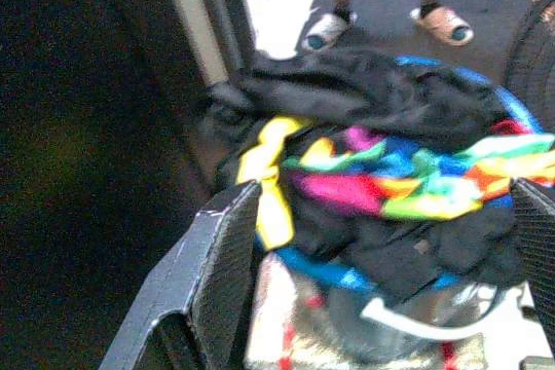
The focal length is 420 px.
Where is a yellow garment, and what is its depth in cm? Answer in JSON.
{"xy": [274, 229], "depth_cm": 34.3}
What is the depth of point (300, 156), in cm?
36.2
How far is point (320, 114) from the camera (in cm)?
36.9
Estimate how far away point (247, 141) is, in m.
0.399
